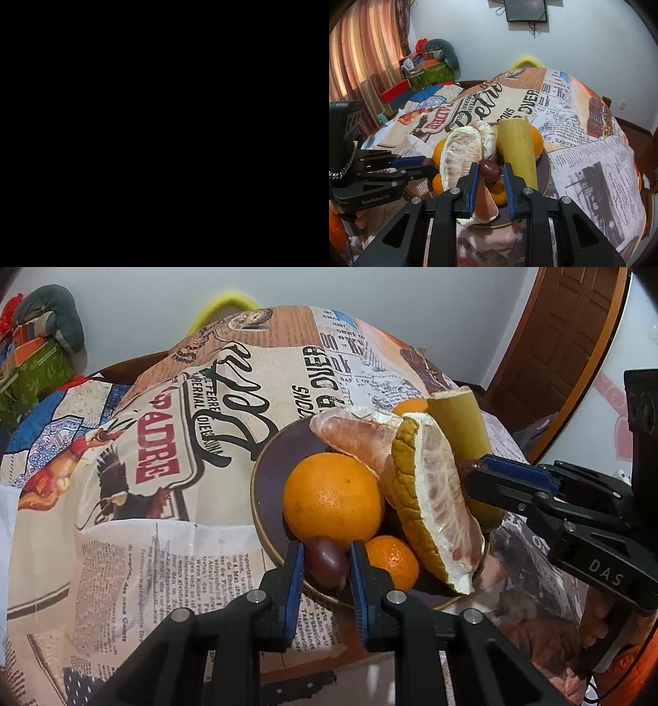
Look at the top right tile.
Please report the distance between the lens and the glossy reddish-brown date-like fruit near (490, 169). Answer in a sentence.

The camera is 11.7 centimetres from the glossy reddish-brown date-like fruit near (490, 169).

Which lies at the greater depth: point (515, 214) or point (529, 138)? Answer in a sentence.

Point (529, 138) is the more distant one.

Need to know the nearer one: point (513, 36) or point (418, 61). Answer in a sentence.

The nearer one is point (513, 36).

